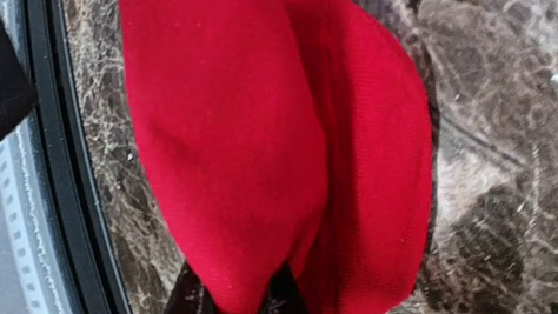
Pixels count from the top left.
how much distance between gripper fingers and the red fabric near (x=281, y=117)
About 36 mm

